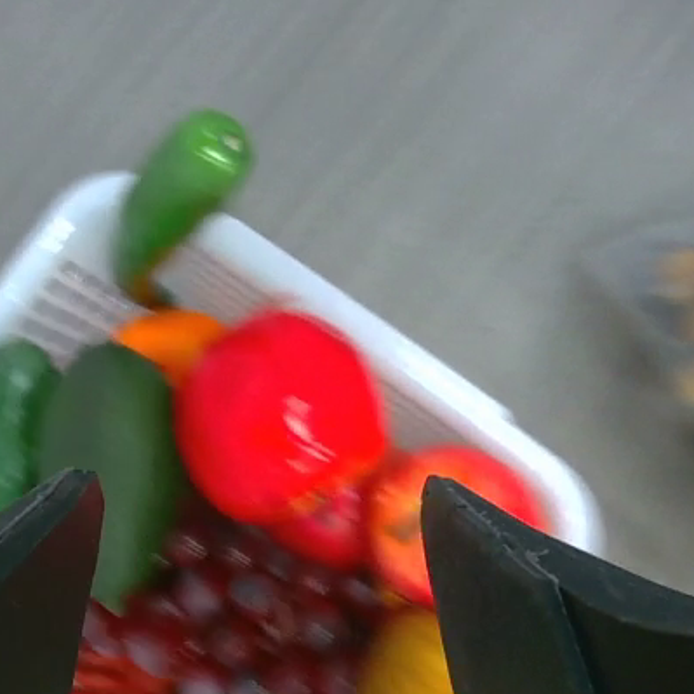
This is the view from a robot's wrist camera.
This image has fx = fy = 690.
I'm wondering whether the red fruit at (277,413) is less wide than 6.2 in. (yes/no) yes
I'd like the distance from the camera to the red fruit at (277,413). 23.6 cm.
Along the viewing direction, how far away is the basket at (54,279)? About 30.1 cm from the camera.
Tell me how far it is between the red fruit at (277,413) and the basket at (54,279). I get 13.1 cm.
